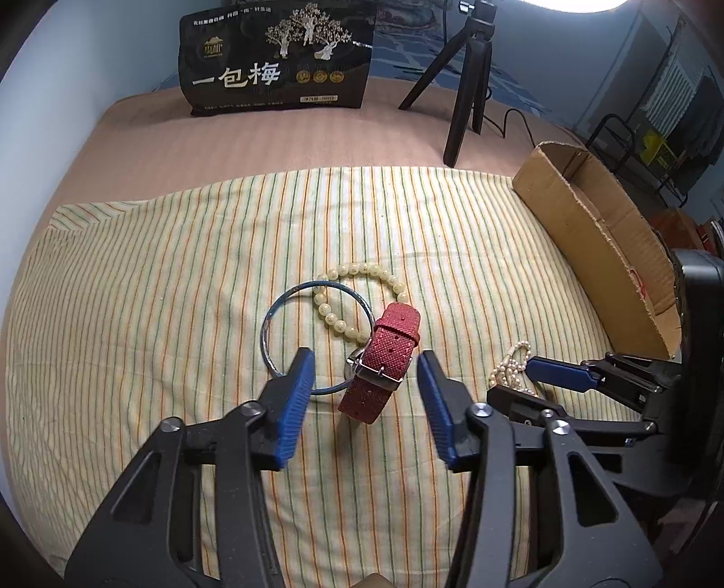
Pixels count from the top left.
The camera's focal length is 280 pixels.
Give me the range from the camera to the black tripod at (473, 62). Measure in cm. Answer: 20.4
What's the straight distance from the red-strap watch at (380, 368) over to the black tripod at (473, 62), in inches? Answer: 11.9
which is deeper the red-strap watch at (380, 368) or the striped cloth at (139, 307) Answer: striped cloth
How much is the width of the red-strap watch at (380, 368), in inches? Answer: 0.8
